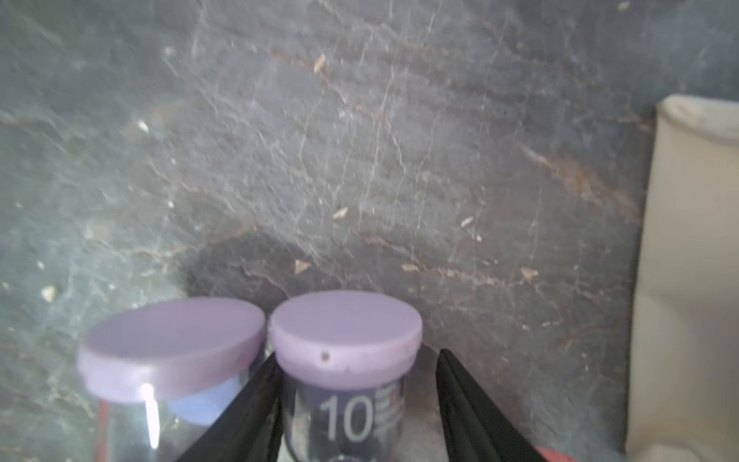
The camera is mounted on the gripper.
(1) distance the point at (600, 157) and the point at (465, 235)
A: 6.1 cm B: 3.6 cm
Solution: A: 6.1 cm
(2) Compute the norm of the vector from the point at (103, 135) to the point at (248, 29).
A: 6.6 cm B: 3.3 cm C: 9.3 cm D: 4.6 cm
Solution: A: 6.6 cm
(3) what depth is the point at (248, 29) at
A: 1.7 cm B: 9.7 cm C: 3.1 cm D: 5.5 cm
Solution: B: 9.7 cm
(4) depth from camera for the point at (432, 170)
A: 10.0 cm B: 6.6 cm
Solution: A: 10.0 cm
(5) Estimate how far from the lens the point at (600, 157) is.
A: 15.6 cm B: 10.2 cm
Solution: B: 10.2 cm
